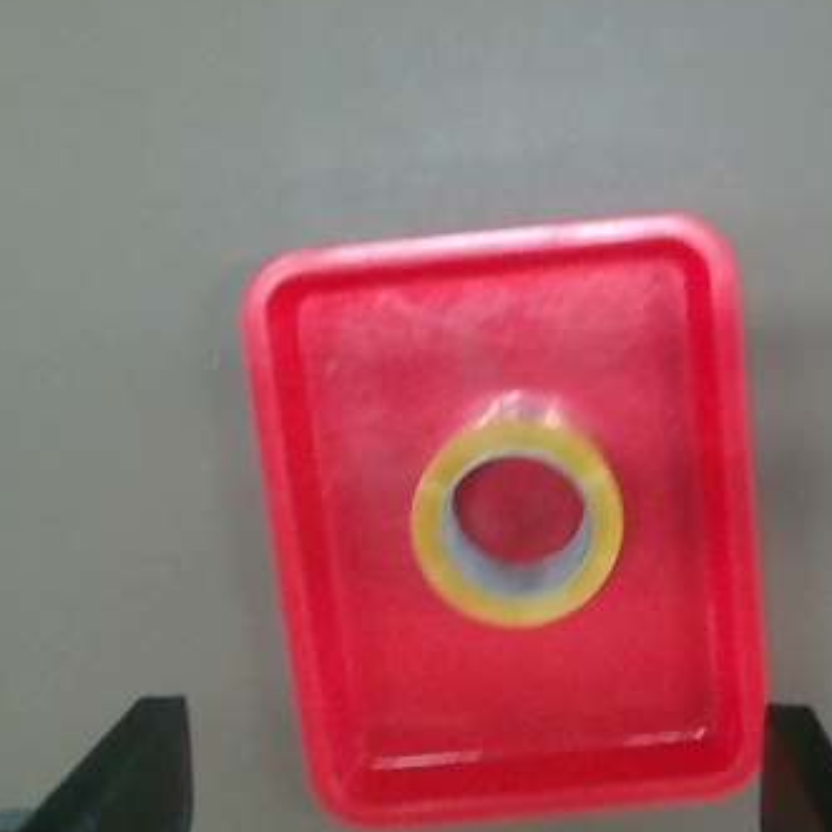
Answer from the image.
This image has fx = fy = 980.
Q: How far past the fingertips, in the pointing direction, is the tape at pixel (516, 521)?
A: 39.7 centimetres
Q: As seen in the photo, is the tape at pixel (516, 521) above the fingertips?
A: yes
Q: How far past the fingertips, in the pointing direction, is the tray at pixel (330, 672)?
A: 38.2 centimetres
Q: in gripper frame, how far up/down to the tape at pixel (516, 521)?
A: down: 7.3 centimetres
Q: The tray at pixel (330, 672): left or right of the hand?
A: left
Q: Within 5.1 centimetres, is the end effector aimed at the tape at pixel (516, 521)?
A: no
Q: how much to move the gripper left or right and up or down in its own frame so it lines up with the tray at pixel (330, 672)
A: left: 11.2 centimetres / down: 15.8 centimetres
